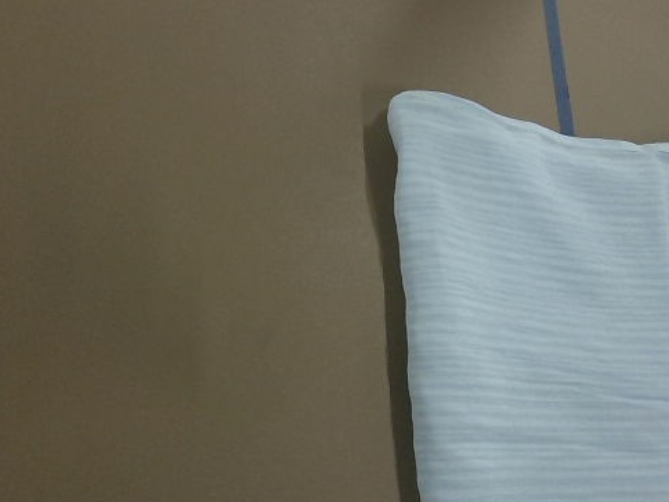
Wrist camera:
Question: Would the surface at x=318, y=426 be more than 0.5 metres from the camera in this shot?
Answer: No

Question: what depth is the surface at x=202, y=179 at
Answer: It's roughly 0.281 metres from the lens.

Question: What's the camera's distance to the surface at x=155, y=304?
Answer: Somewhere near 0.259 metres.

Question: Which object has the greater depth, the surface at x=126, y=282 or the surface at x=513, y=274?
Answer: The more distant is the surface at x=513, y=274.

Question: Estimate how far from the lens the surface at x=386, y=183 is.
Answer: The depth is 0.315 metres.

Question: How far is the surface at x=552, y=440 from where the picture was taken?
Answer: 0.304 metres from the camera.

